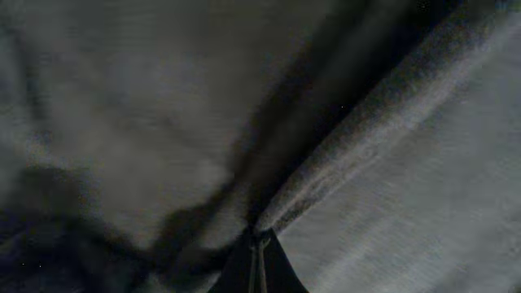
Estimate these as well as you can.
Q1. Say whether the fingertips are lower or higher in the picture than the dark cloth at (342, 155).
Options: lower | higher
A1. lower

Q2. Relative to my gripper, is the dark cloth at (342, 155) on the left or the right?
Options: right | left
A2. right

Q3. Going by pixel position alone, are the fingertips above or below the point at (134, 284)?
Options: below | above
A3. above

